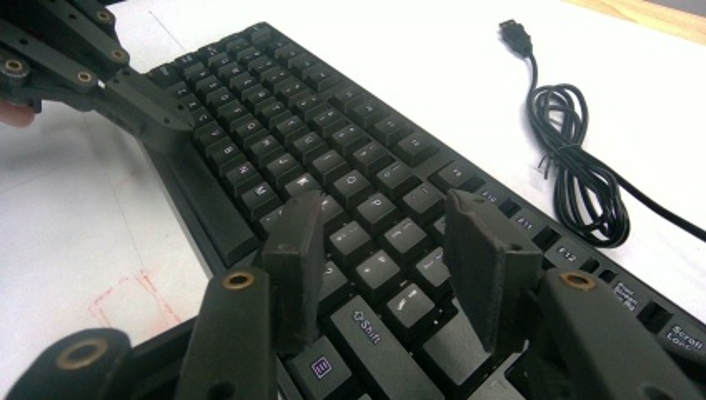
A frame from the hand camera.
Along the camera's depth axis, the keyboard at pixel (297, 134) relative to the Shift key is farther.
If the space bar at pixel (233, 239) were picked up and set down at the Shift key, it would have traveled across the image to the right.
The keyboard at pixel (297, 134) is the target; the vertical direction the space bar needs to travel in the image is up.
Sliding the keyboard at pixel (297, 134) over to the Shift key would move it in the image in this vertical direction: down.
